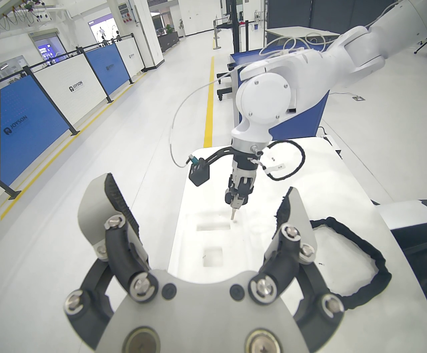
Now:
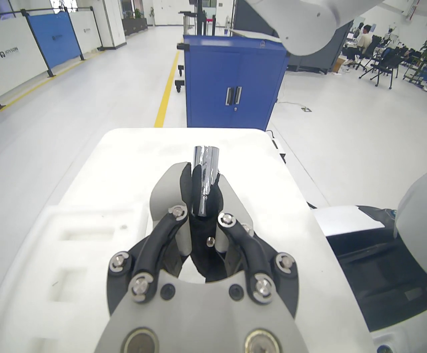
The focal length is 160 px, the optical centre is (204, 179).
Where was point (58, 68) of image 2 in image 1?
[114, 94]
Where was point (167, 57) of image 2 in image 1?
[203, 66]
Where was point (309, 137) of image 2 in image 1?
[365, 128]
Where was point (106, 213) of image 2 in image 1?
[220, 212]
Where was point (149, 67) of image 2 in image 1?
[189, 80]
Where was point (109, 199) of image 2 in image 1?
[214, 203]
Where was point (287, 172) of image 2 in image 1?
[352, 175]
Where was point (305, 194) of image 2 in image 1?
[368, 191]
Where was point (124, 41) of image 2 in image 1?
[162, 59]
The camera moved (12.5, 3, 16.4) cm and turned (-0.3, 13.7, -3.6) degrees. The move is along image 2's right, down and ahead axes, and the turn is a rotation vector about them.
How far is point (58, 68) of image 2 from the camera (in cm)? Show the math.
In image 1: (114, 94)
Lens distortion: too large to triangulate
Depth ≈ 341.9 cm
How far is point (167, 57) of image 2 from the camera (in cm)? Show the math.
In image 1: (203, 66)
Lens distortion: too large to triangulate
Depth ≈ 398.6 cm
